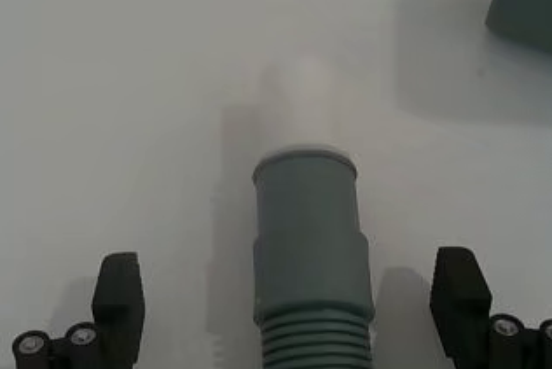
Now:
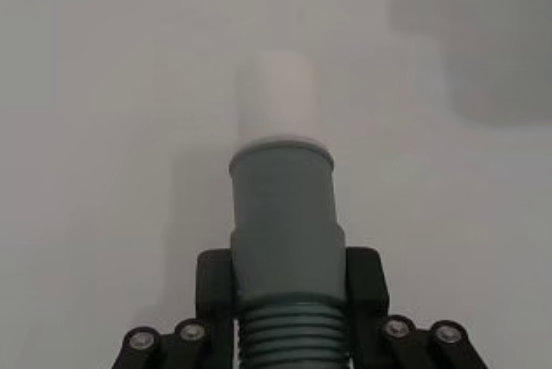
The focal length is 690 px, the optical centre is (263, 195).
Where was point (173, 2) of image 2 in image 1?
out of view
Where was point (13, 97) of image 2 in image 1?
out of view
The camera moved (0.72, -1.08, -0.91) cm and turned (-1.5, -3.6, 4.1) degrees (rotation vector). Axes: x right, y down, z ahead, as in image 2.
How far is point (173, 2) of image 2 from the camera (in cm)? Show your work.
Same point in image 1: out of view, so can't triangulate
Depth by eye ≈ 18.9 cm
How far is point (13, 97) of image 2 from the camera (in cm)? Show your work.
Same point in image 1: out of view, so can't triangulate
Depth by eye ≈ 17.5 cm
